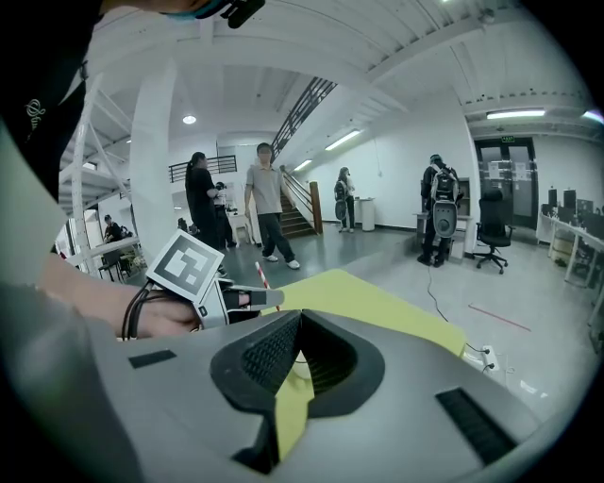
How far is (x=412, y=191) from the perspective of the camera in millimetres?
2323

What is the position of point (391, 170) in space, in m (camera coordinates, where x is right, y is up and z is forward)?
(1.959, 1.500, 2.611)

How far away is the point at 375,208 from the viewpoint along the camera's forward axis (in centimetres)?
327.1

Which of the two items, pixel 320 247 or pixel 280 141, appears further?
pixel 280 141

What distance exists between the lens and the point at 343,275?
2.221ft

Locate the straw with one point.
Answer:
(262, 276)

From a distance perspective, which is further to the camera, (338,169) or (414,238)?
(338,169)

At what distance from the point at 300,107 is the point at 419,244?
4572 mm

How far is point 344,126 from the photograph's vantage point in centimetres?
284.8

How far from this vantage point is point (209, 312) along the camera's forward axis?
131 millimetres

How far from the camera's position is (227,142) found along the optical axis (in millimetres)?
5850

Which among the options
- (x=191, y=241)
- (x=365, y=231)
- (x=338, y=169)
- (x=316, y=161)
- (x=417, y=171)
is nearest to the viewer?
(x=191, y=241)

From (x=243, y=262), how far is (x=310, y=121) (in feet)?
11.27

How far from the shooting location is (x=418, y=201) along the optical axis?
2283 millimetres

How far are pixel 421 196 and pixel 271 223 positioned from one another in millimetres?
2802

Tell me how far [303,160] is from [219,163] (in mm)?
4018

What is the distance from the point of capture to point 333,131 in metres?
3.04

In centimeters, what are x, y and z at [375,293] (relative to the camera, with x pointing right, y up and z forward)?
(29.0, -21.3, 50.0)
